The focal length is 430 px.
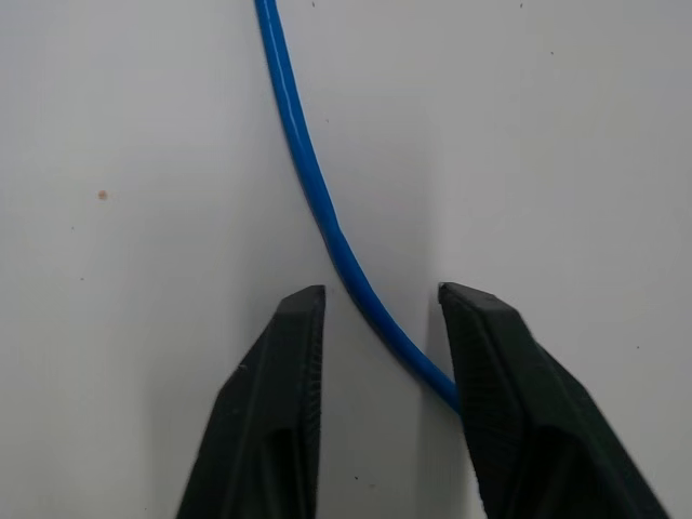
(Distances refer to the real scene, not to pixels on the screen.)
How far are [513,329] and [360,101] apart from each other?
64 millimetres

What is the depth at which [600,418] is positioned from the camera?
62 millimetres

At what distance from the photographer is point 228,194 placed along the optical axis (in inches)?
3.96

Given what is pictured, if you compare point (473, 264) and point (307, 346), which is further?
point (473, 264)

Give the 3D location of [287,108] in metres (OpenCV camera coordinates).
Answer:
(-0.012, -0.034, 0.098)

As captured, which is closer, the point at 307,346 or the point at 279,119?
the point at 307,346

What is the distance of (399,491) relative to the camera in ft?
0.319

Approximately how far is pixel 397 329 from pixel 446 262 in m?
0.022

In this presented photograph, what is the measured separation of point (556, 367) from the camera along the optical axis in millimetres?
66

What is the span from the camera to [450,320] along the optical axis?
0.090m

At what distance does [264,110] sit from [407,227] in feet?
0.145

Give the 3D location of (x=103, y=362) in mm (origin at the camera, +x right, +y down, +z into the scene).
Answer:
(-54, 24, 97)

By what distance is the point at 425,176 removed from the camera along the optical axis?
10.7cm

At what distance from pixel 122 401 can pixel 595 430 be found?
0.094 meters

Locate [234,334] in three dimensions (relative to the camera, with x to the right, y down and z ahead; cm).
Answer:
(-2.5, 1.8, 10.1)

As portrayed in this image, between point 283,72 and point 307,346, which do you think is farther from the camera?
point 283,72

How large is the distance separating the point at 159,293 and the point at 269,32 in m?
0.065

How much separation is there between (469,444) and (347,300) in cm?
4.0

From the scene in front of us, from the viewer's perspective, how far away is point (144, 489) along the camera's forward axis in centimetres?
9.7

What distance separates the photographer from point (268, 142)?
10.2 cm

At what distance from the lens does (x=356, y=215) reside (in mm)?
103
